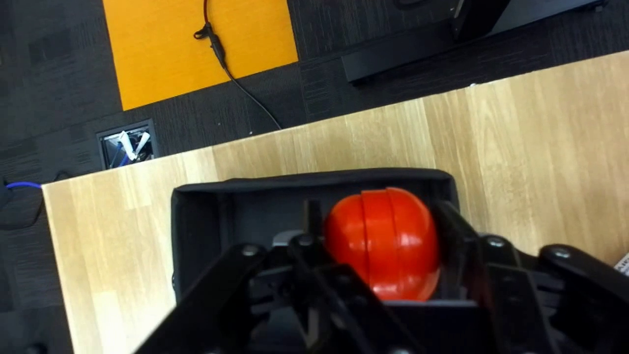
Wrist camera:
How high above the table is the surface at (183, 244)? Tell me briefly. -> Its height is 6.5 cm.
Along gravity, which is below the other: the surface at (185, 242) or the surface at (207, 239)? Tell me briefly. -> It's the surface at (207, 239).
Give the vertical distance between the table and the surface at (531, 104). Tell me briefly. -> Its height is 0.0 cm.
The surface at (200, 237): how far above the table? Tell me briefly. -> It's 4.7 cm up.
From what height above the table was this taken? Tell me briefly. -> The camera is at 25.6 cm.
